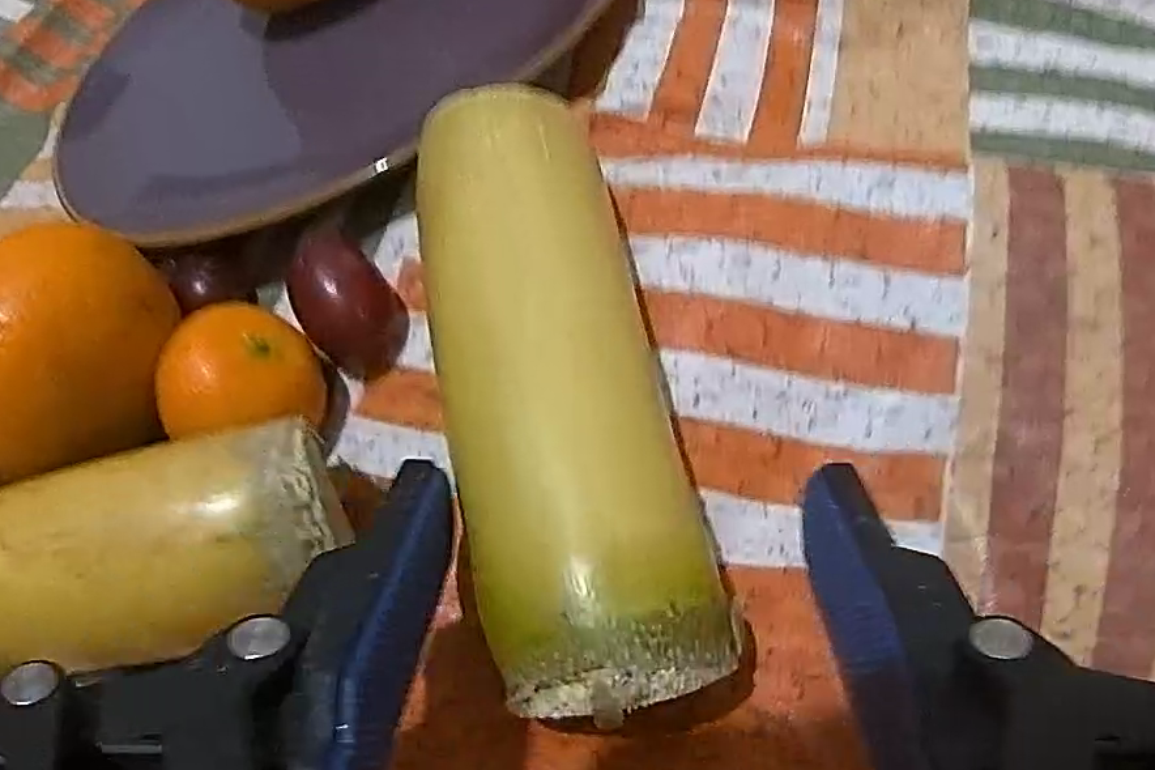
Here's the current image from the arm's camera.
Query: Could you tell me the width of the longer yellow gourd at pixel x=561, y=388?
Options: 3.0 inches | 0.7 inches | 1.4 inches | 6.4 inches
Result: 1.4 inches
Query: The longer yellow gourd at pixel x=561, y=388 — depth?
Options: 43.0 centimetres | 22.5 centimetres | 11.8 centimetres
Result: 11.8 centimetres
